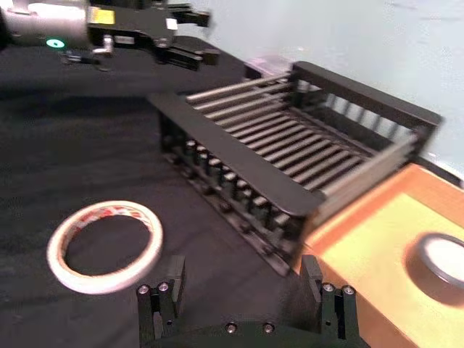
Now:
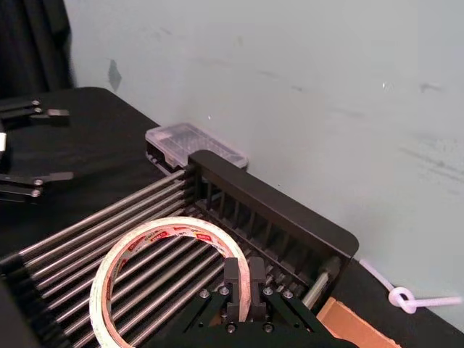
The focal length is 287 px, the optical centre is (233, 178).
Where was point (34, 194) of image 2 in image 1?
[197, 58]
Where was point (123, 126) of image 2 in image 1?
[218, 63]
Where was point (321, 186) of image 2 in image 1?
[405, 95]
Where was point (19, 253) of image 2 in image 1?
[186, 98]
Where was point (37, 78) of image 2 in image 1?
hidden
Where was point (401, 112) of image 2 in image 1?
out of view
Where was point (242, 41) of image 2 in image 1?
out of view
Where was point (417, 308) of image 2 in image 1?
out of view
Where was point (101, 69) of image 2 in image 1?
hidden
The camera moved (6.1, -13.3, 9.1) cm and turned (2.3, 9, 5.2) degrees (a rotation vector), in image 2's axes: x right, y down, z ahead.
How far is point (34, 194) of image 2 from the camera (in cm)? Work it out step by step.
In image 1: (197, 58)
Lens distortion: small
Without the rotation = (197, 58) rotated by (-2.3, -9, -5.2) degrees = (140, 73)
Disparity in y = 73 − 194 = -121 px
Pixels from centre = 73 − 178 = -105 px
Depth = (focal length × move down − pixels from centre × move ahead) ÷ disparity = (287 × (-13.3) − (-105) × 9.1) ÷ (-121) = (-3817.1 − (-955.5)) ÷ (-121) = -2861.6 ÷ (-121) = 23.6 cm
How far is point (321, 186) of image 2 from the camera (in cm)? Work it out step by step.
In image 1: (405, 95)
Lens distortion: small
Without the rotation = (405, 95) rotated by (-2.3, -9, -5.2) degrees = (340, 101)
Disparity in y = 101 − 186 = -85 px
Pixels from centre = 101 − 178 = -77 px
Depth = (focal length × move down − pixels from centre × move ahead) ÷ disparity = (287 × (-13.3) − (-77) × 9.1) ÷ (-85) = (-3817.1 − (-700.7)) ÷ (-85) = -3116.4 ÷ (-85) = 36.7 cm
